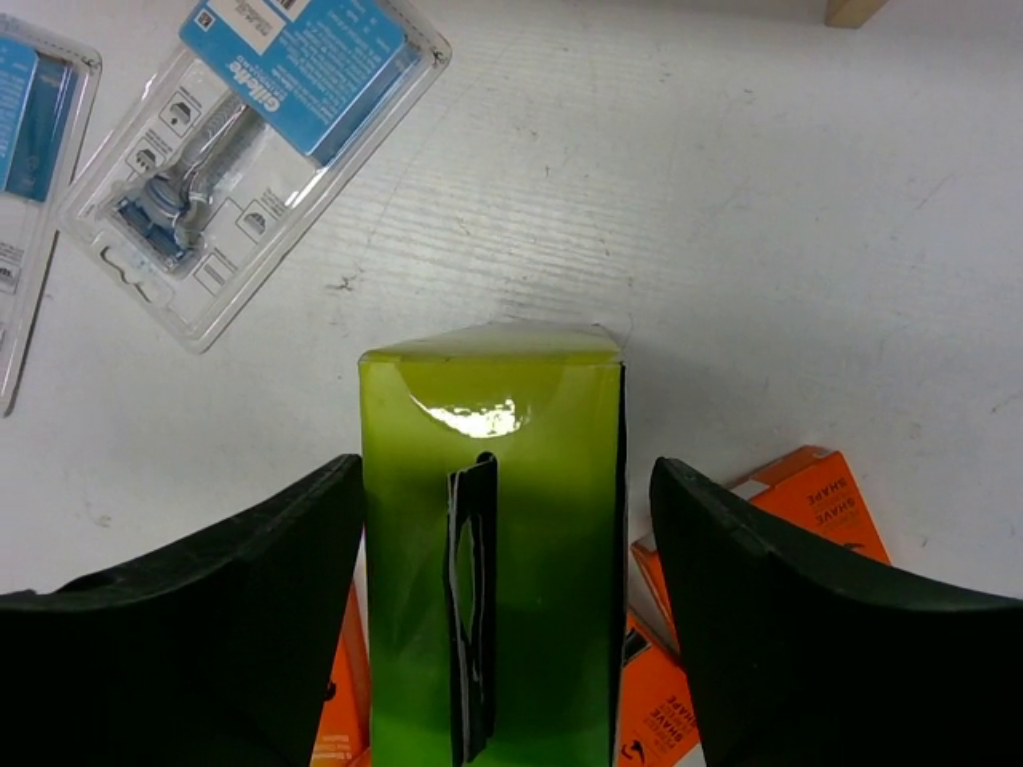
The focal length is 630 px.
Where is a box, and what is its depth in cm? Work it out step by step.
Location: (496, 432)
Edges: (366, 545), (624, 545)
Apparent size = 624 - 366 = 258 px
Actual size ≈ 5.2 cm
Depth = focal length × actual size / apparent size = 630 × 5.2 / 258 = 12.7 cm
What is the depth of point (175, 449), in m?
0.33
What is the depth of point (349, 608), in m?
0.32
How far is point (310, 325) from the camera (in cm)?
31.2
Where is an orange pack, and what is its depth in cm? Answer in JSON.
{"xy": [342, 735], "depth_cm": 31.1}
